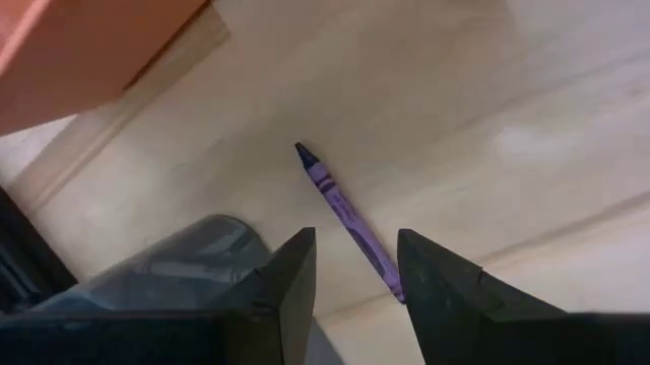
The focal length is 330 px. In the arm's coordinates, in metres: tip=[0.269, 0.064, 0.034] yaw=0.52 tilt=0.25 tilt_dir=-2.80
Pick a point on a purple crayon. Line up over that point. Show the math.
Purple crayon: at (364, 237)
Spot straight below the gripper: (374, 198)
Gap right in the image ≈ -0.004 m
Gap up in the image ≈ -0.019 m
Image right, in the arm's axes = (cos(yaw), sin(yaw)) = (cos(0.52), sin(0.52)) = (0.868, 0.497)
Image up, in the arm's axes = (-sin(yaw), cos(yaw)) = (-0.497, 0.868)
Move = gap right * image right + gap up * image up = -0.004 * (0.868, 0.497) + (-0.019) * (-0.497, 0.868) = (0.006, -0.018) m
Goal = tip + move = (0.269, 0.064) + (0.006, -0.018) = (0.275, 0.046) m
Length of the move = sqrt(0.006^2 + (-0.018)^2) = 0.019 m
Lined up before the move (within 0.02 m)? 0.019 < 0.02, so yes
